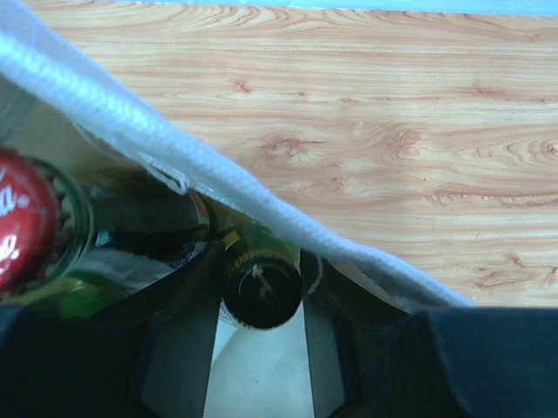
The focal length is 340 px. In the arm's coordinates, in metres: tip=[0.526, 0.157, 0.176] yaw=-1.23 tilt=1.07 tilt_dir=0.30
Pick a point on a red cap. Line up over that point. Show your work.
Red cap: pixel (23, 228)
Going straight down, the gripper lands at: (261, 251)
Offset right in the image ≈ -0.046 m
Offset up in the image ≈ -0.003 m
Image right, in the arm's axes = (cos(yaw), sin(yaw)) = (cos(-1.23), sin(-1.23)) = (0.334, -0.942)
Image up, in the arm's axes = (-sin(yaw), cos(yaw)) = (0.942, 0.334)
Move = offset right × image right + offset up × image up = -0.046 × (0.334, -0.942) + (-0.003) × (0.942, 0.334) = (-0.018, 0.042) m
Target = tip + move = (0.526, 0.157) + (-0.018, 0.042) = (0.508, 0.199) m
Length of the move = √((-0.018)² + 0.042²) = 0.046 m
Lined up before moving (within 0.02 m)? 0.046 ≥ 0.02, so no
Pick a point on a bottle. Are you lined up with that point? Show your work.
Bottle: pixel (261, 294)
Going straight down, the gripper lands at: (261, 251)
Offset right in the image ≈ -0.001 m
Offset up in the image ≈ -0.017 m
Image right, in the arm's axes = (cos(yaw), sin(yaw)) = (cos(-1.23), sin(-1.23)) = (0.334, -0.942)
Image up, in the arm's axes = (-sin(yaw), cos(yaw)) = (0.942, 0.334)
Move = offset right × image right + offset up × image up = -0.001 × (0.334, -0.942) + (-0.017) × (0.942, 0.334) = (-0.016, -0.005) m
Target = tip + move = (0.526, 0.157) + (-0.016, -0.005) = (0.510, 0.152) m
Length of the move = √((-0.016)² + (-0.005)²) = 0.017 m
Lined up (within 0.02 m)? 0.017 < 0.02, so yes
